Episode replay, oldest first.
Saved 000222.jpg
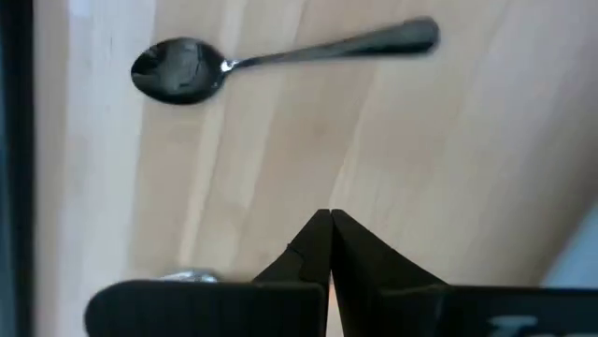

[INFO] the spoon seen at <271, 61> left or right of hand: Left
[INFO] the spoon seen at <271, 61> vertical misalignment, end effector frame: Up by 5.5 centimeters
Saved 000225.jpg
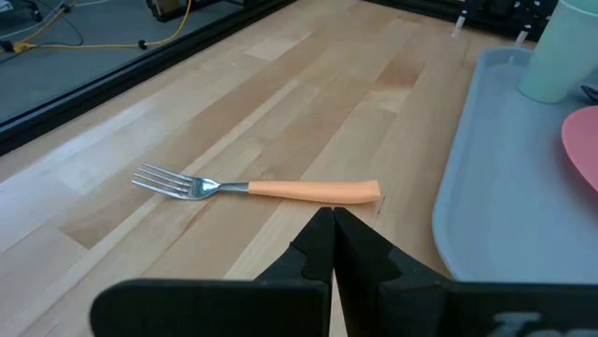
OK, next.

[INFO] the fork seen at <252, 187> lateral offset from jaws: Left by 5.1 centimeters
